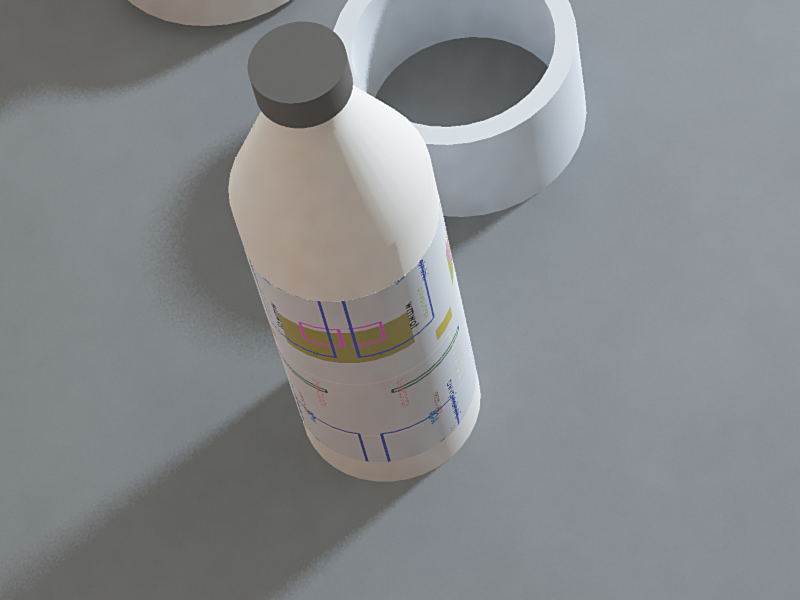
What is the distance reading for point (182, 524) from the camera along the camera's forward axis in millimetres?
970

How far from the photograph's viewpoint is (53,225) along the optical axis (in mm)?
1045

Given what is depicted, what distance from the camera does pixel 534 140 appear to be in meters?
0.996

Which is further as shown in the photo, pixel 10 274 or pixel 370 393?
pixel 10 274

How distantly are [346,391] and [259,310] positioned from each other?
0.108 m

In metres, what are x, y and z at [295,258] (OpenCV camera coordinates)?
(-0.032, -0.013, 0.846)

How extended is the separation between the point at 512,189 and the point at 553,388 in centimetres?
8.2

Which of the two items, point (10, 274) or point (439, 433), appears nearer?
point (439, 433)

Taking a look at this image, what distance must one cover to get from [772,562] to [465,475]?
0.113m

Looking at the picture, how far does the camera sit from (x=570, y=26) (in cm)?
100.2

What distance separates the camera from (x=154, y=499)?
3.205 ft

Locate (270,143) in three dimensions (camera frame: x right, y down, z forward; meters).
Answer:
(-0.039, -0.048, 0.828)

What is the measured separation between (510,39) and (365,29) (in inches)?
2.57

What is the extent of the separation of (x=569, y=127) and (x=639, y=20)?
0.070m

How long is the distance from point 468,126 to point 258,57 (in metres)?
0.186

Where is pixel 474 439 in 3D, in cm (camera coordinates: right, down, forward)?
(2.7, 5.0, 97.2)

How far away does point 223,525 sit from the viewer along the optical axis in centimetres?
96.8

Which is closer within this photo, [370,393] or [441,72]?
[370,393]

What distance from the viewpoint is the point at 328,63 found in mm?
807

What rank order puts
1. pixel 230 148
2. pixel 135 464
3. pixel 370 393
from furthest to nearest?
pixel 230 148 → pixel 135 464 → pixel 370 393

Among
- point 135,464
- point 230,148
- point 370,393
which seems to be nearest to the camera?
point 370,393

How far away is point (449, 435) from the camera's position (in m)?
0.958

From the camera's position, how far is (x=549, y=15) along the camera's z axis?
39.85 inches
